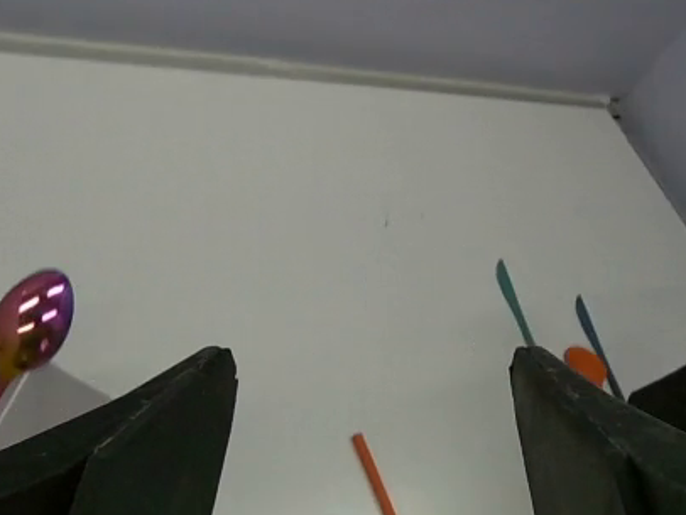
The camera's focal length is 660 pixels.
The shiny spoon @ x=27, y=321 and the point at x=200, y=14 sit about 425 mm from each other.
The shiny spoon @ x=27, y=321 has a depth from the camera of 329 mm.
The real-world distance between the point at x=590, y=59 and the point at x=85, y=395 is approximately 794 mm.
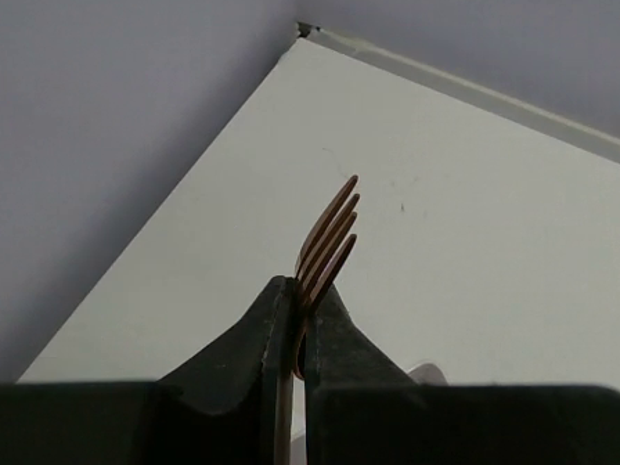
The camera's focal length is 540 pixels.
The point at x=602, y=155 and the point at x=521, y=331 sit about 198 mm from each other.
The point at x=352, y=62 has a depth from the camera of 541 mm.
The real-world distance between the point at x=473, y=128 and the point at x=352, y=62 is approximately 139 mm.
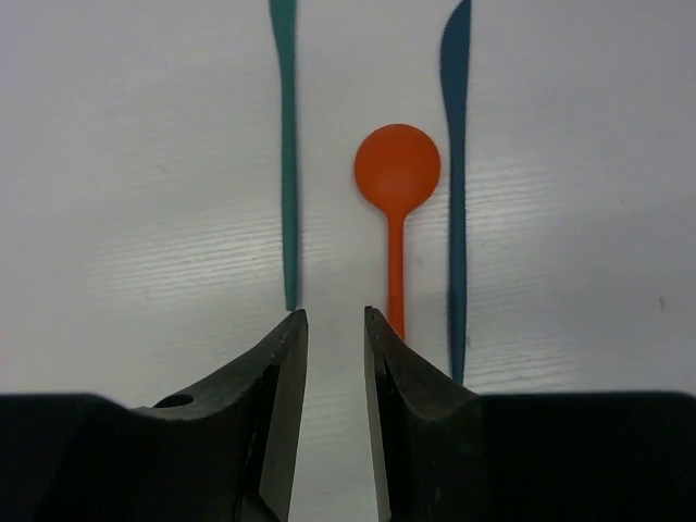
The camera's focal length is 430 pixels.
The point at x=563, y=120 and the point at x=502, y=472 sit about 220 mm from each other.
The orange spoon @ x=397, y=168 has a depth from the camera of 208 mm.
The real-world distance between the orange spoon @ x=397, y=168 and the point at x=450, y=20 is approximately 81 mm.
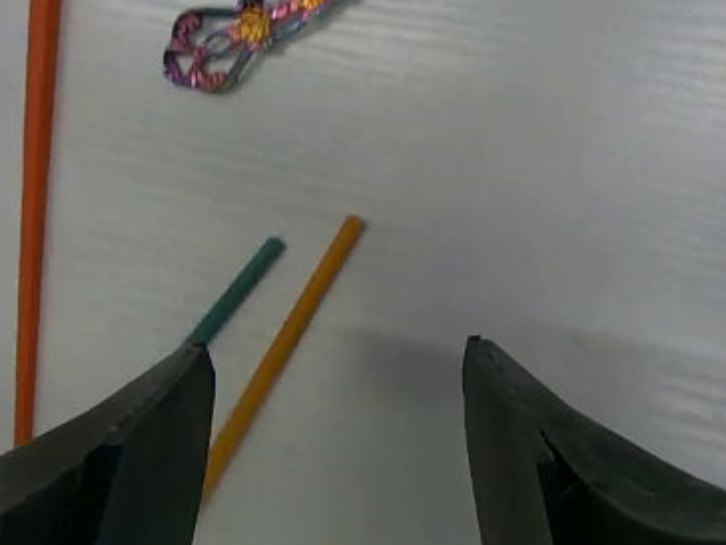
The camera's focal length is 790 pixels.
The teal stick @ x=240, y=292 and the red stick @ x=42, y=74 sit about 76 mm from each other.
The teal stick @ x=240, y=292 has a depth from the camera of 203 mm.
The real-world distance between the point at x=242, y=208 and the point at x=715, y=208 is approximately 112 mm.
